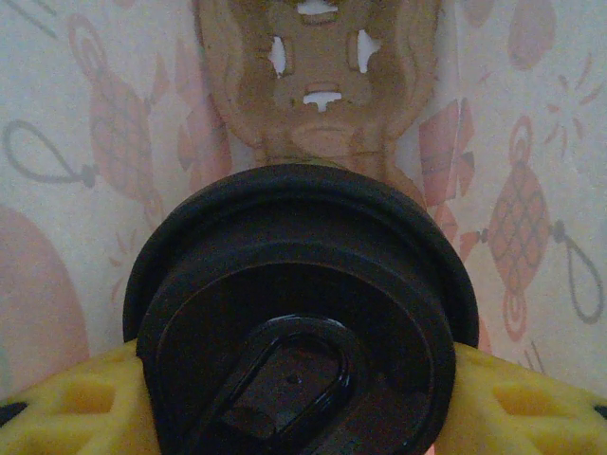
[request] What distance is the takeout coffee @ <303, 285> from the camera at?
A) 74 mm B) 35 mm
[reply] A)
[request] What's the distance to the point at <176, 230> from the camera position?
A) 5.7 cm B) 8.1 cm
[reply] B)
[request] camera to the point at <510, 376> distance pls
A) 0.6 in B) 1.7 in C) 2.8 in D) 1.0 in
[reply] C)
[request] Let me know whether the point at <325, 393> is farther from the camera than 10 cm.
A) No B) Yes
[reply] A)
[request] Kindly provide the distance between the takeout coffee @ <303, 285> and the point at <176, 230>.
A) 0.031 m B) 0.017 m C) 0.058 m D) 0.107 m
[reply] A)
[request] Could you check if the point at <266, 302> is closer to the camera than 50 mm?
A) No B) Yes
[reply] A)
